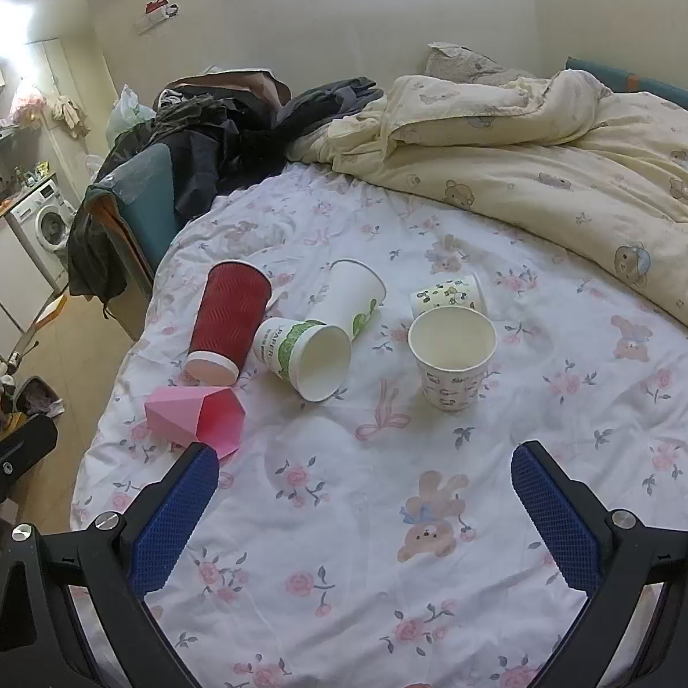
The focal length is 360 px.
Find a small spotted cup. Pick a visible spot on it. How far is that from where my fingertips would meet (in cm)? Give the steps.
Where the fingertips would meet: pixel (367, 442), depth ≈ 12.9 cm
Small spotted cup: pixel (449, 294), depth ≈ 33.6 cm
Ahead = object depth - fingertip depth = 33.6 - 12.9 = 20.7 cm
Right of the fingertips ≈ 8.1 cm
Down from the fingertips ≈ -8.4 cm
Distance = √(ahead² + right² + down²) = √(20.7² + 8.1² + (-8.4)²) = 23.8 cm
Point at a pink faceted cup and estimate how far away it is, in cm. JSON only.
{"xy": [196, 415], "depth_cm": 27.5}
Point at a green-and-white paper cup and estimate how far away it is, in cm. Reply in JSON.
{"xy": [306, 357], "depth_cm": 31.2}
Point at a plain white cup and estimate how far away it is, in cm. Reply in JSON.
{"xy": [353, 297], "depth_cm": 36.2}
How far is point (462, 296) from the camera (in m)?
0.33
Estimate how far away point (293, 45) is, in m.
1.16
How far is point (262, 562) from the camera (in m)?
0.23
